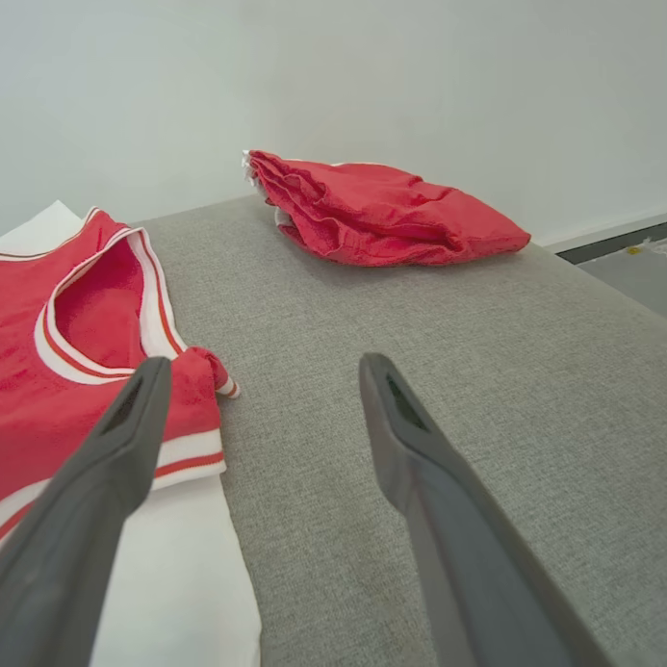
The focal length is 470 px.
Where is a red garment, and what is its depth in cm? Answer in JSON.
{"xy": [372, 218], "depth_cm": 29.5}
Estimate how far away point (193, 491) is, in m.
0.20
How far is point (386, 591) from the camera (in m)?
0.16
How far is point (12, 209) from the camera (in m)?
0.58
